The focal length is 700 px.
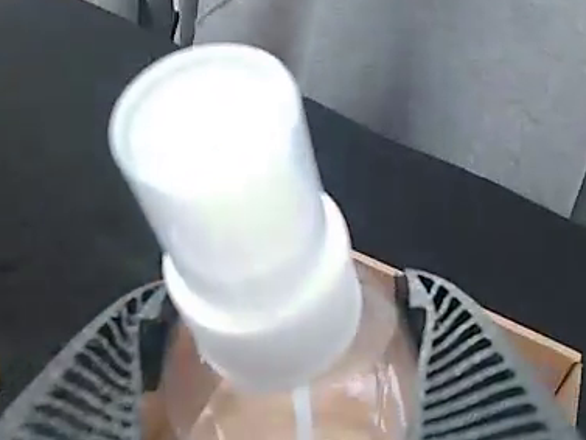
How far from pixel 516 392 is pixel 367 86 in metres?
0.546

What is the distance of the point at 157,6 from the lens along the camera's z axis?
2.055 ft

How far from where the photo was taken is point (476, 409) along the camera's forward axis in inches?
3.76

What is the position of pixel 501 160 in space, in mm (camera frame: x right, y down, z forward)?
(184, -52, 618)

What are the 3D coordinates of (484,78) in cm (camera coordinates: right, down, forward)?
(16.1, -11.9, 58.3)

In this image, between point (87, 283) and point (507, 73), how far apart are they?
0.383m

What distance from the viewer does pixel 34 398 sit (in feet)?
0.315

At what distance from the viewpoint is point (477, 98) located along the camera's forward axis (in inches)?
23.40

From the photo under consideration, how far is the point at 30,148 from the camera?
431mm

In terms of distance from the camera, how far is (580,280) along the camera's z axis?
413 millimetres

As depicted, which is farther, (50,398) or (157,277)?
(157,277)

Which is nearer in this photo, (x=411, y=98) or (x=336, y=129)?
(x=336, y=129)

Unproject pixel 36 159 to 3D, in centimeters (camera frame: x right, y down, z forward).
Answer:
(-15.3, -3.6, 42.5)

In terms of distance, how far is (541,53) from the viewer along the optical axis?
55.6 centimetres

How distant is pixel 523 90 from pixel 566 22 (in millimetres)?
65

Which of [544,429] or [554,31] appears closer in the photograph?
[544,429]

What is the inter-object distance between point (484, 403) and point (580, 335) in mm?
317

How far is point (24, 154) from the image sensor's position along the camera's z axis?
1.402 feet

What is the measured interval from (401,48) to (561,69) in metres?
0.131

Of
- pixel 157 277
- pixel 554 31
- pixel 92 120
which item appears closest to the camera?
pixel 157 277

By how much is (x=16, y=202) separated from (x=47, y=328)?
91 millimetres

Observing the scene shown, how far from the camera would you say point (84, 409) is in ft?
0.314

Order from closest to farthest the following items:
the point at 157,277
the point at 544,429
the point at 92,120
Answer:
the point at 544,429
the point at 157,277
the point at 92,120
